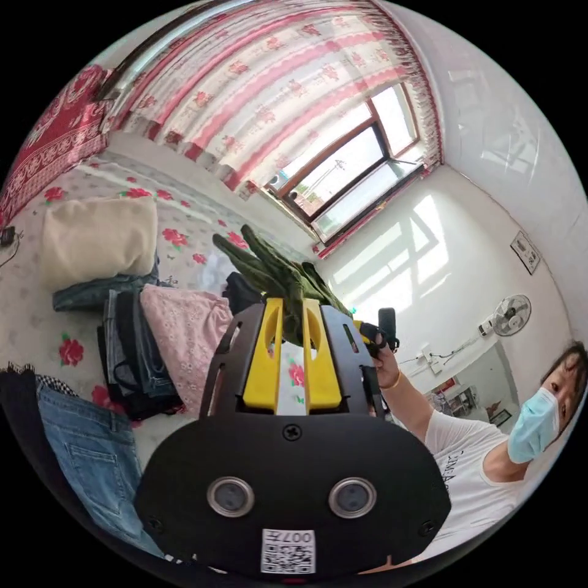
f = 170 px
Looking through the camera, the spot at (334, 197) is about 75.1 inches away.
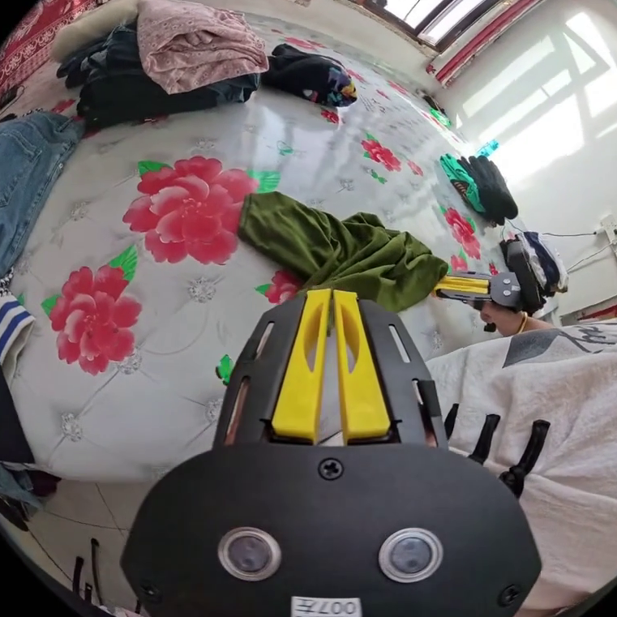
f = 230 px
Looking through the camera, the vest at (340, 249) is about 12.8 inches away.
